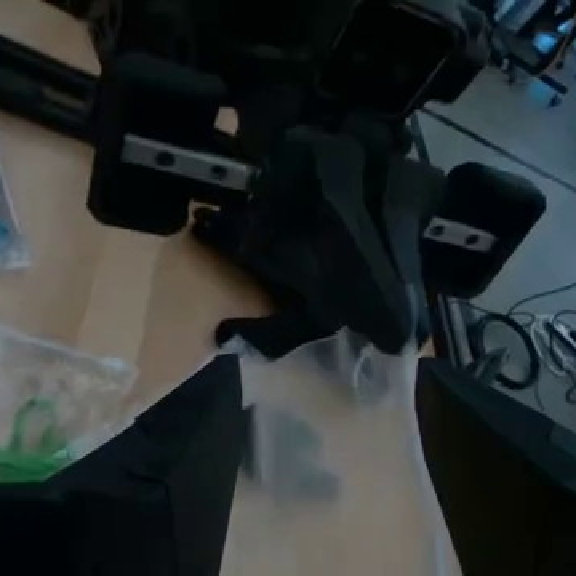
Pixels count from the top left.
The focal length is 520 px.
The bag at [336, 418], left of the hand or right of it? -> Right
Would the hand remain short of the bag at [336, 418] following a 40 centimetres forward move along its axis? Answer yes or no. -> No
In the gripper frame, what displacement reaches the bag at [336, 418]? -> Right: 4.0 centimetres; down: 19.7 centimetres; forward: 27.2 centimetres
